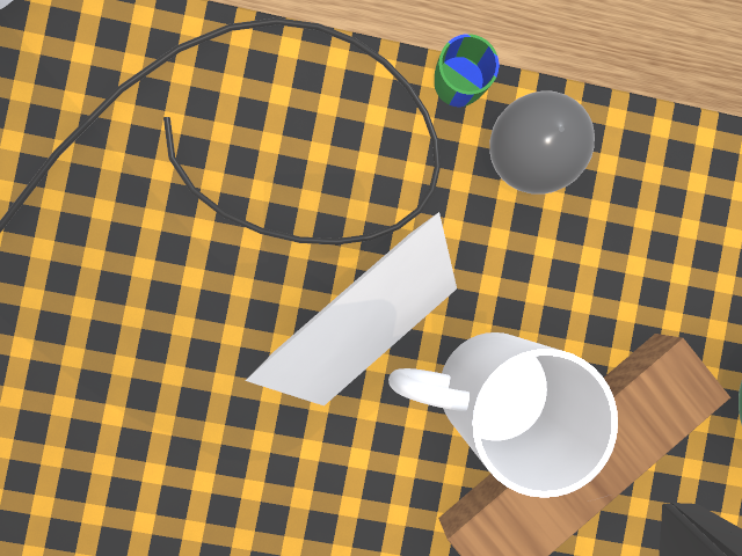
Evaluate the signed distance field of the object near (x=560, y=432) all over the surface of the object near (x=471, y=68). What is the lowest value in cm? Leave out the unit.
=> 13.9
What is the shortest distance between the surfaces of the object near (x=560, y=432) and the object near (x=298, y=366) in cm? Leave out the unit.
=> 1.9
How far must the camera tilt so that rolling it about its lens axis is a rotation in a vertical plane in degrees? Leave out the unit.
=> 87
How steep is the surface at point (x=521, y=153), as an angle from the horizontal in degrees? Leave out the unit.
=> 48
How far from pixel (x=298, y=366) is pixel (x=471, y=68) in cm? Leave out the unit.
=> 21.0
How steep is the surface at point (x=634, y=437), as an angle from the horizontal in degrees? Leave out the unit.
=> 0
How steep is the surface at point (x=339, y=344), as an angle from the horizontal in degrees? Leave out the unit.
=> 66
